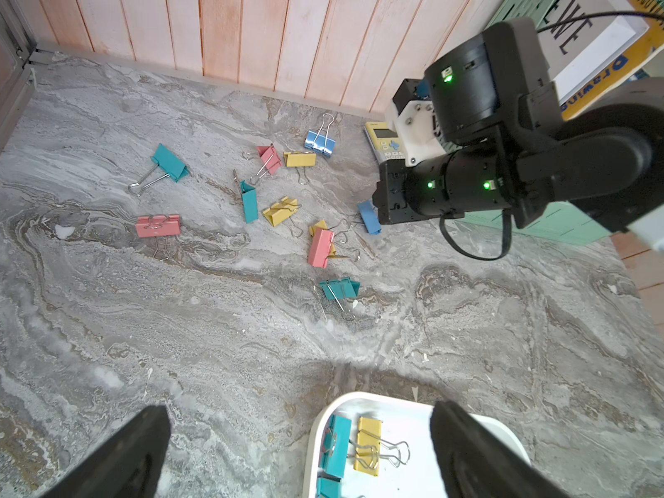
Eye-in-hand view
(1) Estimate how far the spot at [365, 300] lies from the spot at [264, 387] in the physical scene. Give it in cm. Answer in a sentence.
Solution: The spot at [365, 300] lies at a distance from the spot at [264, 387] of about 17.6 centimetres.
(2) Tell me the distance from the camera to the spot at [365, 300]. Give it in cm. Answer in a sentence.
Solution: From the viewpoint of this photo, the spot at [365, 300] is 40.8 centimetres away.
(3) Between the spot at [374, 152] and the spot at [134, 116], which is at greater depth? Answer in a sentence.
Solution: From the camera's viewpoint, the farther of the spot at [374, 152] and the spot at [134, 116] is the spot at [374, 152].
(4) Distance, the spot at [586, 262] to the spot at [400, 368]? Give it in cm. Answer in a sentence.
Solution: From the spot at [586, 262] to the spot at [400, 368] it is 47.7 centimetres.
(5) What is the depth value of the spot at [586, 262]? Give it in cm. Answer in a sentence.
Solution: The spot at [586, 262] lies at roughly 60.8 centimetres from the camera.
